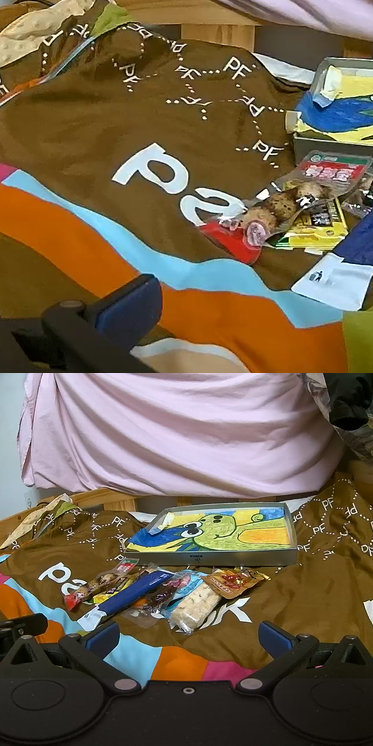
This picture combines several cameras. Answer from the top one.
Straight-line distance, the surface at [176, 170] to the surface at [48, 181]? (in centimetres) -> Looks like 10.8 cm.
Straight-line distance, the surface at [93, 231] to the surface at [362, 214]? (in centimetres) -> Looks like 21.4 cm.
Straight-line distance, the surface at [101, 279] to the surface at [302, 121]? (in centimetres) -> Looks like 30.5 cm.
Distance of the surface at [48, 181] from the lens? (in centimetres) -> Close to 31.5 cm.
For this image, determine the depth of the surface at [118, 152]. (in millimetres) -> Maybe 351 mm.
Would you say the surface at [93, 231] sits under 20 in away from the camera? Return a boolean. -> True
